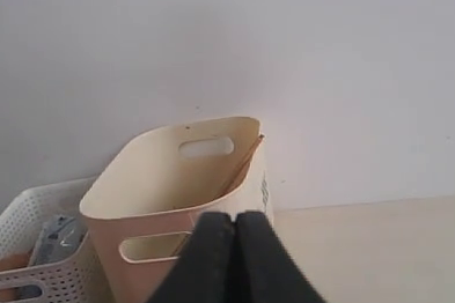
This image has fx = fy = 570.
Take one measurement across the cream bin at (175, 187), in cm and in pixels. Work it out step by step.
Actual size ≈ 22.2 cm
Edges: (96, 252), (263, 135)
Size in the image = √((263 − 96)² + (252 − 135)²) = 204 px
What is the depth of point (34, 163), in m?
0.830
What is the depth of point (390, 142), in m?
0.716
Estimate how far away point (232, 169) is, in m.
0.759
